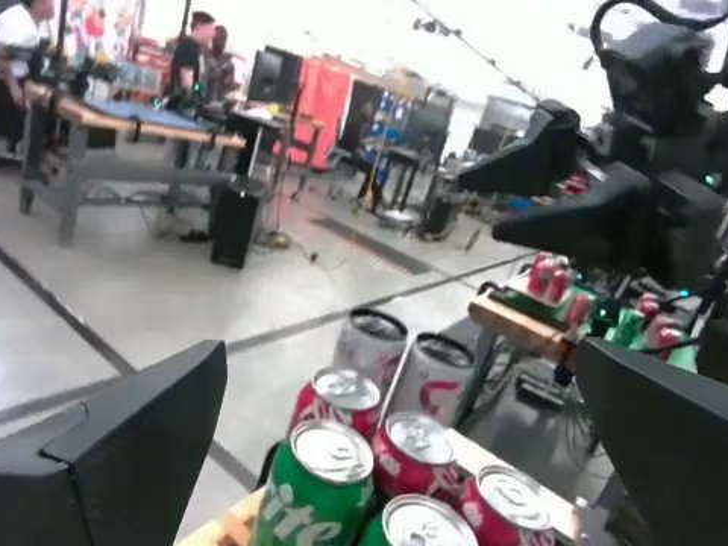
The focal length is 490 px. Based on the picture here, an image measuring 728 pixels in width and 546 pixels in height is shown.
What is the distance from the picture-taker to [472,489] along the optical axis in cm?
31.6

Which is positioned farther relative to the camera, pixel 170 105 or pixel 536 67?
pixel 536 67

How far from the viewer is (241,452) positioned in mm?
1860

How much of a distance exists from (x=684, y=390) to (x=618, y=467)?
0.078 feet

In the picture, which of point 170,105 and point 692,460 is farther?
point 170,105

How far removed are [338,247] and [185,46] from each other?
217.6 centimetres

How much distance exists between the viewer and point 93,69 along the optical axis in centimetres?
308.7

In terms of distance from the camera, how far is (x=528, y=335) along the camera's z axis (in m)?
1.647

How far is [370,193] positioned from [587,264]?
18.392ft

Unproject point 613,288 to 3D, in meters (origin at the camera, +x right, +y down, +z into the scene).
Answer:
(0.920, 0.059, 1.810)

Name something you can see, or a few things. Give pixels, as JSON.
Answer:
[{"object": "cans", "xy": [373, 457]}]

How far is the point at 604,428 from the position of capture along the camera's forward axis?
9.6 cm

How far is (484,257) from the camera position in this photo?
5853 mm

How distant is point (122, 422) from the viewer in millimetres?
68

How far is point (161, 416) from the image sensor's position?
78 millimetres

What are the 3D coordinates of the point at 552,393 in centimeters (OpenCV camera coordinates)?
(100.9, 64.4, 261.9)

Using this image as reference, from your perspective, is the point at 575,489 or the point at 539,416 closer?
the point at 575,489

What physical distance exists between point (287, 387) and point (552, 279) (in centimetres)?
130.5
